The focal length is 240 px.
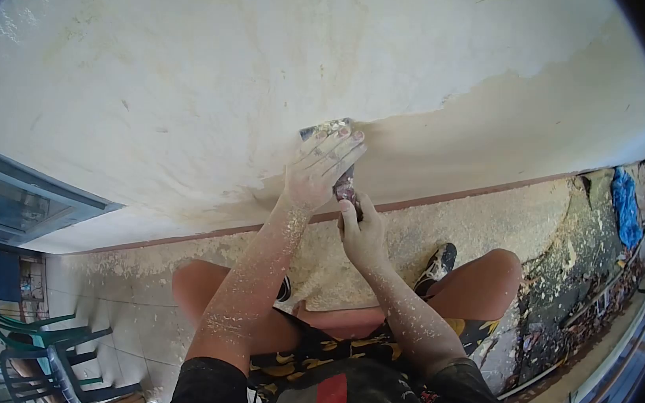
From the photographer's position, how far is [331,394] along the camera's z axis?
0.719ft

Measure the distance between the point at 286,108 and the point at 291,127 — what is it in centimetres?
4.0

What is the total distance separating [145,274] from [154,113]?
1.041 meters

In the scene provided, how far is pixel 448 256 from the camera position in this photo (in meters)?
0.728

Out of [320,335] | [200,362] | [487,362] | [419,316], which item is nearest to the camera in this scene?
[200,362]

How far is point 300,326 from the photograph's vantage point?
1.509 feet

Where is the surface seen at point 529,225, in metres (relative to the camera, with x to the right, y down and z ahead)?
(0.872, 0.087, 0.736)

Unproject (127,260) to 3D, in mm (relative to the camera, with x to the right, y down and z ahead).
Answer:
(-992, 296, 918)

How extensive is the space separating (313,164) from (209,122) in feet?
0.442

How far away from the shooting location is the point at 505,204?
2.548 feet

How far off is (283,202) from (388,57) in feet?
0.779

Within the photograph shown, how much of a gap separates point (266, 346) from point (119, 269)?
1.096 meters

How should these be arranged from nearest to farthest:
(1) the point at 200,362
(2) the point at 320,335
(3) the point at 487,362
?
(1) the point at 200,362
(2) the point at 320,335
(3) the point at 487,362

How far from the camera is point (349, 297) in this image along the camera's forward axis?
2.558ft

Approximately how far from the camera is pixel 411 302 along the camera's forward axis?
32.2 centimetres

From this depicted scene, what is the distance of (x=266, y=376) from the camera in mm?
373

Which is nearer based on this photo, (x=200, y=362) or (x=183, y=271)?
(x=200, y=362)

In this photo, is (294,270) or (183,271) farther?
(294,270)

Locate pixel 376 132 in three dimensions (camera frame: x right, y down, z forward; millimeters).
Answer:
(77, -98, 329)

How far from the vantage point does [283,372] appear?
0.375 meters

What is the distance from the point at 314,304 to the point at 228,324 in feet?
1.856

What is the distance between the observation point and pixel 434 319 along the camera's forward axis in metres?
0.307

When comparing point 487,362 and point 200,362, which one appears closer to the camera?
point 200,362
